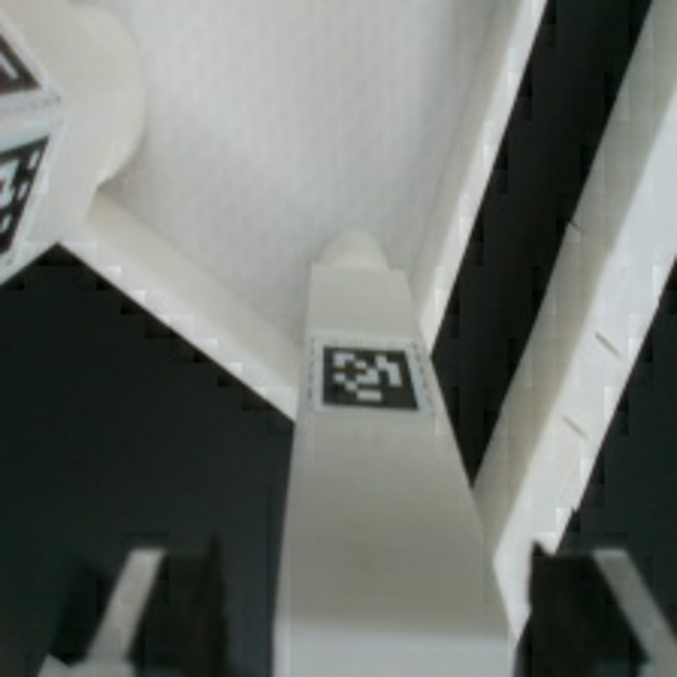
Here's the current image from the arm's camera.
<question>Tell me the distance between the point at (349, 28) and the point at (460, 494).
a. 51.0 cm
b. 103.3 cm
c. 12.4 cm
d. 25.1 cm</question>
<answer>c. 12.4 cm</answer>
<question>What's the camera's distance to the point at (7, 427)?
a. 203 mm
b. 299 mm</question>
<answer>a. 203 mm</answer>
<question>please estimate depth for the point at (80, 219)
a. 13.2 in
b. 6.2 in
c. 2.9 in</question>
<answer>b. 6.2 in</answer>
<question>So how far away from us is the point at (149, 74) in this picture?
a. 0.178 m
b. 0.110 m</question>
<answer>a. 0.178 m</answer>
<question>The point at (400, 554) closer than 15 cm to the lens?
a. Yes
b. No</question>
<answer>a. Yes</answer>
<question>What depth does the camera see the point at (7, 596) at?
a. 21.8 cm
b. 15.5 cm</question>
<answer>a. 21.8 cm</answer>
